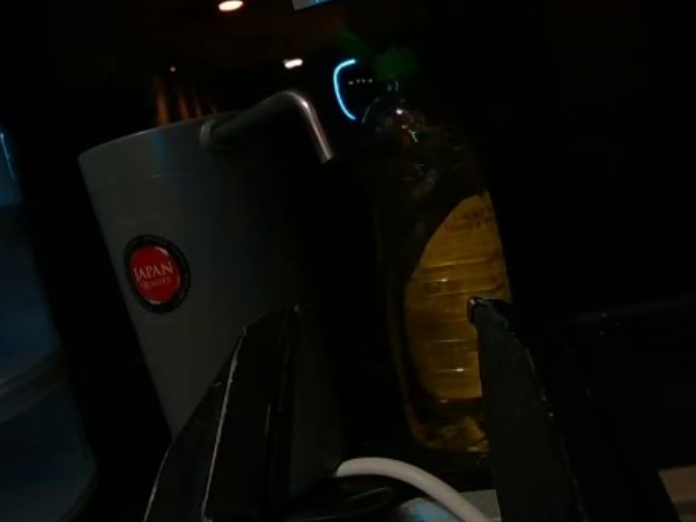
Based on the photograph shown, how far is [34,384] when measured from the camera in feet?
1.363

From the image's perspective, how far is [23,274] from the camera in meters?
0.479

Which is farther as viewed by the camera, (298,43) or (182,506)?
(298,43)

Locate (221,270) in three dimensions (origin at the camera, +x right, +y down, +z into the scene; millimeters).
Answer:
(-73, 5, 383)

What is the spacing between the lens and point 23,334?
486mm

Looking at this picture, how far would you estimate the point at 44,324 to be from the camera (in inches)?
19.21

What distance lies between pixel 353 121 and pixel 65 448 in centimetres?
33.1

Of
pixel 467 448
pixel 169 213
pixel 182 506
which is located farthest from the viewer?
pixel 467 448

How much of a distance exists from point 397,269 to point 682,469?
20.2 centimetres

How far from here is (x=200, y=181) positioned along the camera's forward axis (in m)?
0.375

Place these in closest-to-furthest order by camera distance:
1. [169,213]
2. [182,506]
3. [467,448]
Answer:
1. [182,506]
2. [169,213]
3. [467,448]

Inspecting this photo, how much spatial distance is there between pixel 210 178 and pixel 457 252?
0.162 m

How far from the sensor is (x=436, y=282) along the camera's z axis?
43.3 centimetres

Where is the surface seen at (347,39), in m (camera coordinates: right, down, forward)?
(-0.001, -0.134, 0.389)

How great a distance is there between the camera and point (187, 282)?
0.381 m

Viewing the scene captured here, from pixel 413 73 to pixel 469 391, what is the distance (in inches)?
8.13

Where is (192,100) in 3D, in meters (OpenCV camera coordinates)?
(-0.117, -0.122, 0.485)

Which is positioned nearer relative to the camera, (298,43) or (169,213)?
(169,213)

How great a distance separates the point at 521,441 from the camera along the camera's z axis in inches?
3.39

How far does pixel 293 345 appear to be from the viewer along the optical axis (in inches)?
3.82

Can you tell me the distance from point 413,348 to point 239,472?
38.0 cm

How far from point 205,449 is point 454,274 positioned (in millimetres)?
362

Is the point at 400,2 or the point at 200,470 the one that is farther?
the point at 400,2
